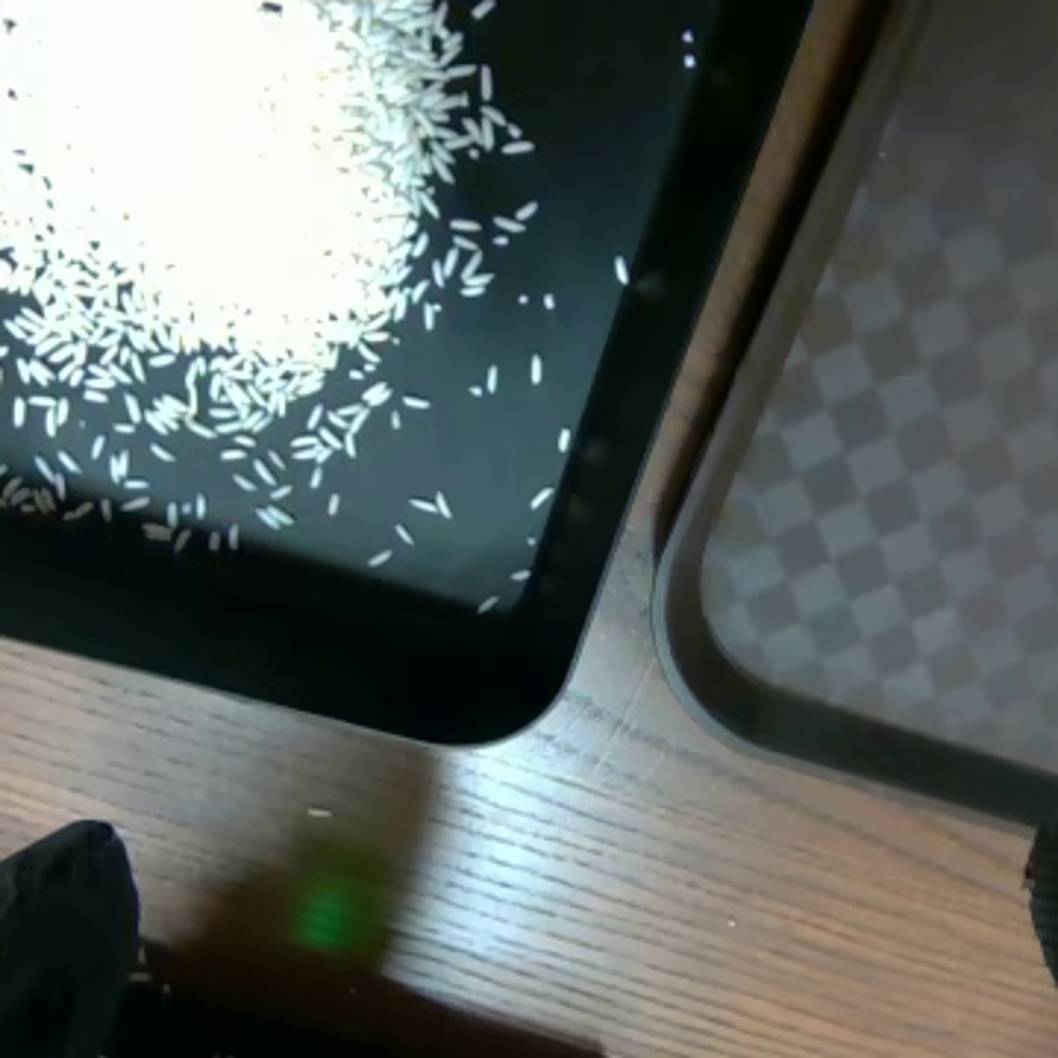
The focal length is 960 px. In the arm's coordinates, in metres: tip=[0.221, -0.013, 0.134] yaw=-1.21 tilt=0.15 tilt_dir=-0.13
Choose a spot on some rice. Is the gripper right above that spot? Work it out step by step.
Rice: pixel (160, 204)
Going straight down, the gripper lands at: (531, 485)
Error right in the picture: about -0.079 m
Error up in the picture: about 0.064 m
Picture right, in the arm's axes = (cos(yaw), sin(yaw)) = (cos(-1.21), sin(-1.21)) = (0.353, -0.936)
Picture up, in the arm's axes = (-sin(yaw), cos(yaw)) = (0.936, 0.353)
Move = error right * picture right + error up * picture up = -0.079 * (0.353, -0.936) + 0.064 * (0.936, 0.353) = (0.032, 0.097) m
Goal = tip + move = (0.221, -0.013) + (0.032, 0.097) = (0.253, 0.084) m
Length of the move = sqrt(0.032^2 + 0.097^2) = 0.102 m
Lined up (within 0.02 m)? 0.102 >= 0.02, so no
